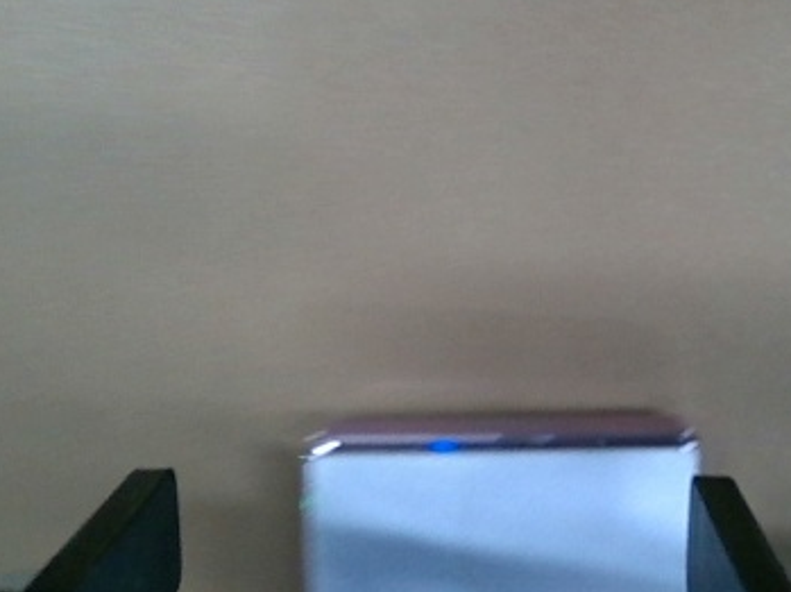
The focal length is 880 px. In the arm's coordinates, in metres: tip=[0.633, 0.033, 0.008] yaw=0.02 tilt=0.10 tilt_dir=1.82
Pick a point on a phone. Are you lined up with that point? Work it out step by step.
Phone: at (499, 572)
Spot straight below the gripper: (447, 473)
Offset right in the image ≈ 0.011 m
Offset up in the image ≈ -0.020 m
Image right, in the arm's axes = (cos(yaw), sin(yaw)) = (cos(0.02), sin(0.02)) = (1.000, 0.020)
Image up, in the arm's axes = (-sin(yaw), cos(yaw)) = (-0.020, 1.000)
Move = offset right * image right + offset up * image up = 0.011 * (1.000, 0.020) + (-0.020) * (-0.020, 1.000) = (0.011, -0.020) m
New position = tip + move = (0.633, 0.033) + (0.011, -0.020) = (0.644, 0.013) m
Distance to move = sqrt(0.011^2 + (-0.020)^2) = 0.023 m
Lined up (within 0.02 m)? 0.023 >= 0.02, so no
